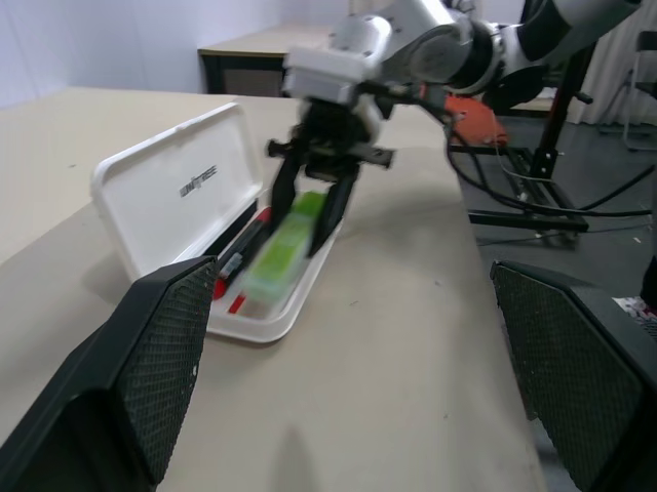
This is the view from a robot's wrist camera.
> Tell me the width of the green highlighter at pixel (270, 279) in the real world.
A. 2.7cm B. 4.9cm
A
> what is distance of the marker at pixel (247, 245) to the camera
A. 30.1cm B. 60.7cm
A
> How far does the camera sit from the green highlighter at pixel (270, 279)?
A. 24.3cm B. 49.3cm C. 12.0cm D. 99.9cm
A
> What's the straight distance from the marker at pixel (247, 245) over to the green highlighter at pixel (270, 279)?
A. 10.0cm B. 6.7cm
B
